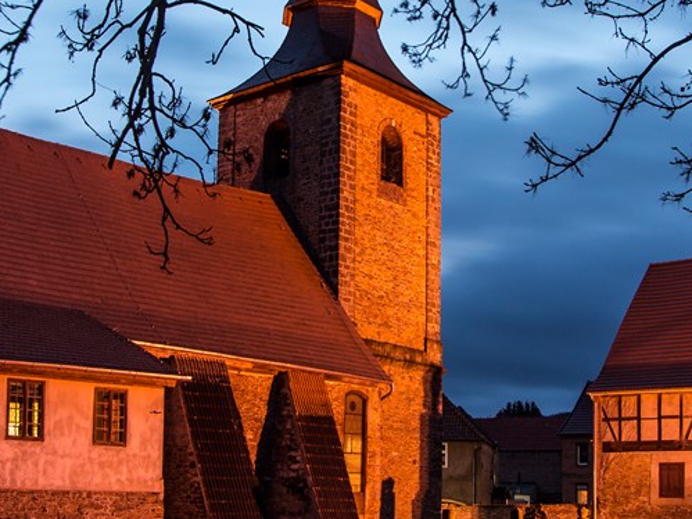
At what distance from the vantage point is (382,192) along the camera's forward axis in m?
30.9

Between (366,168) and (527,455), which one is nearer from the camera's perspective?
(366,168)

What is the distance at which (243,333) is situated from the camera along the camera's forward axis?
2561 cm

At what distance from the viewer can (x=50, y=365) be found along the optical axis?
19749 millimetres

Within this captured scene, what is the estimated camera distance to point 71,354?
67.4ft

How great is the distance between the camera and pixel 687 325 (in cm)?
3732

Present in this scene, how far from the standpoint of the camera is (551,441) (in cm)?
6316

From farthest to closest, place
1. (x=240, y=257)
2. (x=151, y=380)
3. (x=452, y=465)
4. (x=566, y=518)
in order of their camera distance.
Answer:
(x=452, y=465), (x=566, y=518), (x=240, y=257), (x=151, y=380)

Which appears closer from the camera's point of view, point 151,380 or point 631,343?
point 151,380

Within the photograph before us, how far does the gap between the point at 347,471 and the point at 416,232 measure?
22.9 feet

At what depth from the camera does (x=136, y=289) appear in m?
24.6

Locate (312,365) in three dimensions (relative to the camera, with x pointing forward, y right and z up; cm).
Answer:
(2633, -65, -206)

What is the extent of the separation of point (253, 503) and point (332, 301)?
666 centimetres

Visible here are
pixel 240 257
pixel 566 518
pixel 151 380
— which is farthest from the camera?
pixel 566 518

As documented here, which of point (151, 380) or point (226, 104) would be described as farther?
point (226, 104)

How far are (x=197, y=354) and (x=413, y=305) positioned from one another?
8660 mm

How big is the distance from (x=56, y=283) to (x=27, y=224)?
58.3 inches

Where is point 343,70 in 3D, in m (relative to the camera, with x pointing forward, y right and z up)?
(29.52, -0.06, 4.21)

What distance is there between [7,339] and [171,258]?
701cm

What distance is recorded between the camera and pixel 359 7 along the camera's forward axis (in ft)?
103

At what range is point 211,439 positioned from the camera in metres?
23.1

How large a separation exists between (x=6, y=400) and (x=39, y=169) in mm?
7162

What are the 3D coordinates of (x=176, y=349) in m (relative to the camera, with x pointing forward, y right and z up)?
(23.79, -2.98, -1.56)
